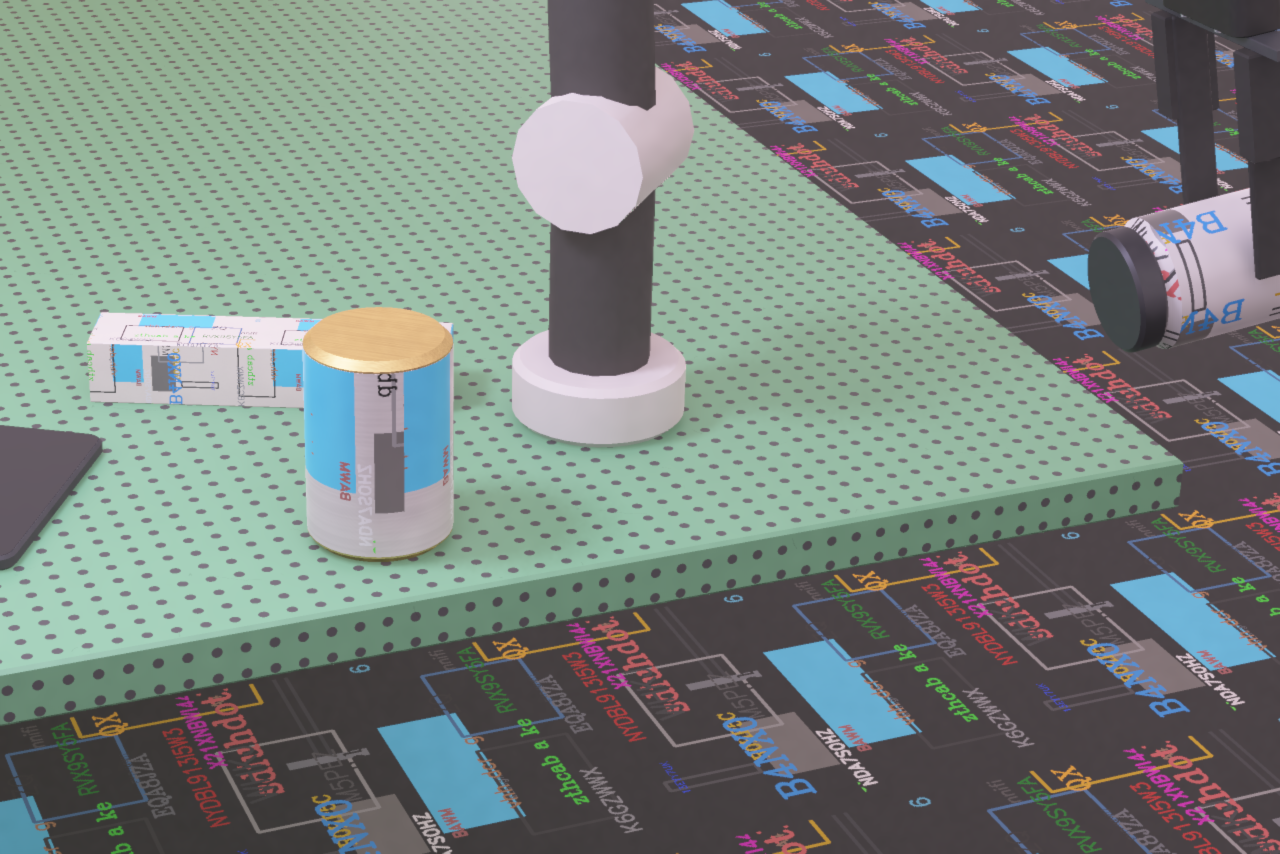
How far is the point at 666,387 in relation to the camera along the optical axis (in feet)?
4.967

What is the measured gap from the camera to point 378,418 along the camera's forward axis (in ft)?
4.433

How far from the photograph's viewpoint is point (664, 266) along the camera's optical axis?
1749 mm

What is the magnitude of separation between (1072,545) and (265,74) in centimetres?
114.0

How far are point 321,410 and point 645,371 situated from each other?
227mm

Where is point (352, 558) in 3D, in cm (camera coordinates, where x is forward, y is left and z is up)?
(138.9, 14.3, -6.6)

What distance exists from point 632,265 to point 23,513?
1.129 ft

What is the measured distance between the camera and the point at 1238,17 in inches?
50.98

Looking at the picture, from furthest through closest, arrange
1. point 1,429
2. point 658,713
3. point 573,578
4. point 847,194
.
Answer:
point 847,194 > point 658,713 > point 1,429 > point 573,578

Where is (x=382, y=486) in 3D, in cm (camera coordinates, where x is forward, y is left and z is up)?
(136.7, 12.6, -2.9)

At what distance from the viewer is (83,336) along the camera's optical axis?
5.338 ft

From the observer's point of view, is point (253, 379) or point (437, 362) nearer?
point (437, 362)

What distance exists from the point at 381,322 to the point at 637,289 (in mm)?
173

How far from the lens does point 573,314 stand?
4.928 feet

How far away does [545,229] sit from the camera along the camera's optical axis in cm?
180.0

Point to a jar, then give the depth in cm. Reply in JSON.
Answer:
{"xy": [1180, 275], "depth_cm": 134.3}

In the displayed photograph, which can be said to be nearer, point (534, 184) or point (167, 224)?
point (534, 184)

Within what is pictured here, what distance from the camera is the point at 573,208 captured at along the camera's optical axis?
1462 millimetres
